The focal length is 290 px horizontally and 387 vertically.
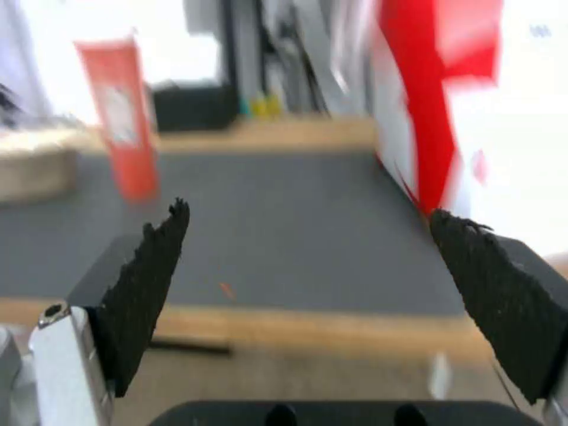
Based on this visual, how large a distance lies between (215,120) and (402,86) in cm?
52.2

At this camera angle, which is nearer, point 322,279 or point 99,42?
point 322,279

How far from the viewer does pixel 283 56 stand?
2.034 metres

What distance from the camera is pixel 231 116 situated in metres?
0.764

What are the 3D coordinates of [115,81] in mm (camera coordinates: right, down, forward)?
(-229, -131, 384)

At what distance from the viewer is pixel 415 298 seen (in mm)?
278

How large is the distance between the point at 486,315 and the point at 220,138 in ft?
2.192

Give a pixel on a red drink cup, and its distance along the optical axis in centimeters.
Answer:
(121, 114), 39.9 centimeters

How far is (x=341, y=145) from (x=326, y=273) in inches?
15.26

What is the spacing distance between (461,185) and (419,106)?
7.3cm

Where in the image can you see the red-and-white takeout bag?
(437, 100)

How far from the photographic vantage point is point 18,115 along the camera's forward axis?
80.2cm

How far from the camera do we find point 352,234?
0.364 m

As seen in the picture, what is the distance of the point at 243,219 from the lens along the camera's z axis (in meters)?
0.399

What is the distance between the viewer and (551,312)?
7.1cm

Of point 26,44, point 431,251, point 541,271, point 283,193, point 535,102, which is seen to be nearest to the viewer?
point 541,271

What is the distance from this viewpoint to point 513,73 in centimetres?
23.3

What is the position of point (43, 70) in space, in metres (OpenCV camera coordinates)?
(-0.798, -0.350, 0.942)

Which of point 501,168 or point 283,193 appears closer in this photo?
point 501,168
